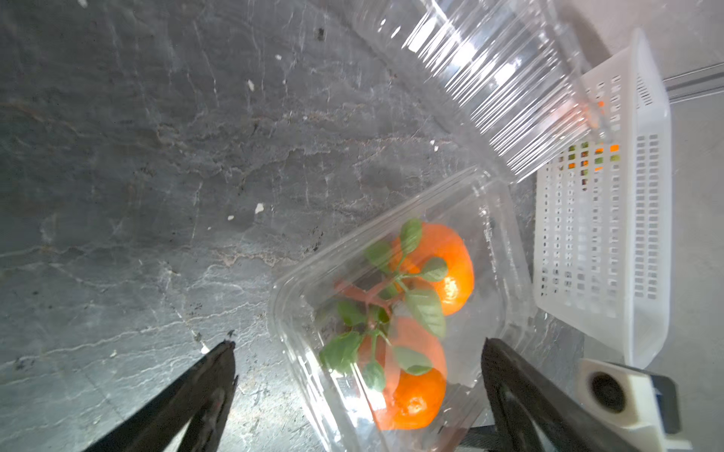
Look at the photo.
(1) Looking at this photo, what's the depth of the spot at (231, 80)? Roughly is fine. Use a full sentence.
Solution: The picture puts the spot at (231, 80) at a depth of 6 inches.
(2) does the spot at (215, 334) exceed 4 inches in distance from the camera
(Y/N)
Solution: Y.
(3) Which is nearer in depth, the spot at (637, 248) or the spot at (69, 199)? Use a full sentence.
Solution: Measured from the camera, the closer of the spot at (637, 248) and the spot at (69, 199) is the spot at (69, 199).
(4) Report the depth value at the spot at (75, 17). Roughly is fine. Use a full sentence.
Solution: From the viewpoint of this photo, the spot at (75, 17) is 4 inches away.
